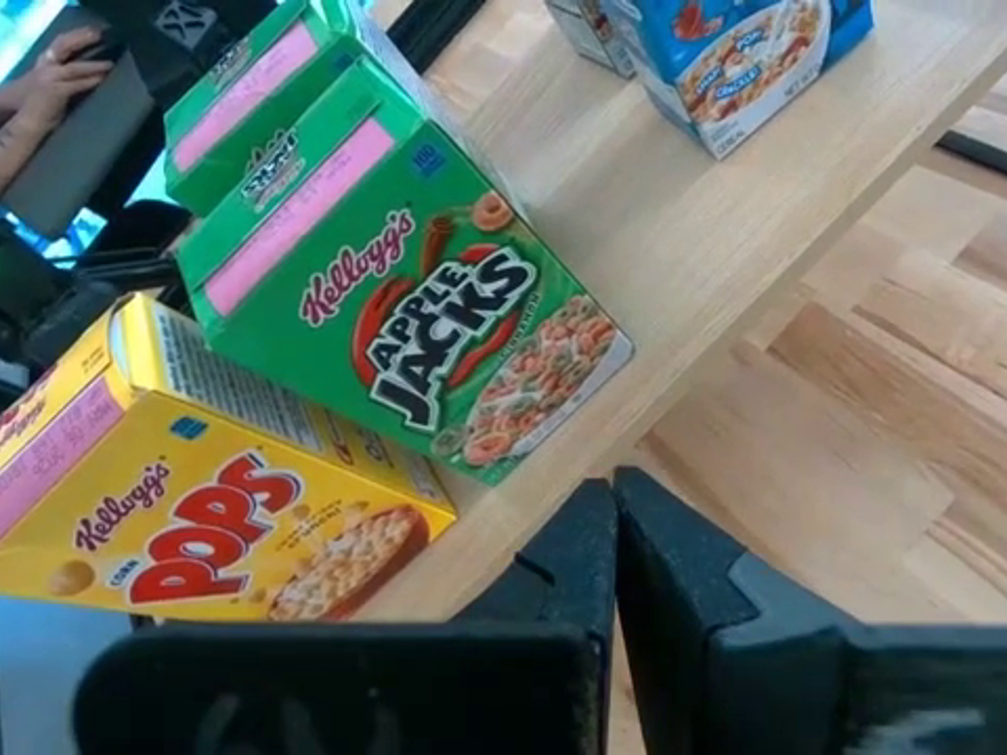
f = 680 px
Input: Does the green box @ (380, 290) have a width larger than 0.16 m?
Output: No.
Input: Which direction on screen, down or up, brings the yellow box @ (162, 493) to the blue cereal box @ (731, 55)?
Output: up
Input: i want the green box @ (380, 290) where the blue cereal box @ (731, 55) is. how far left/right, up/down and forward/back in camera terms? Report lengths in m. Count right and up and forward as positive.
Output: [0.102, 0.086, 0.058]
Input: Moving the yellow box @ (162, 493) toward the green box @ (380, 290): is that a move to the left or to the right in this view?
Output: right
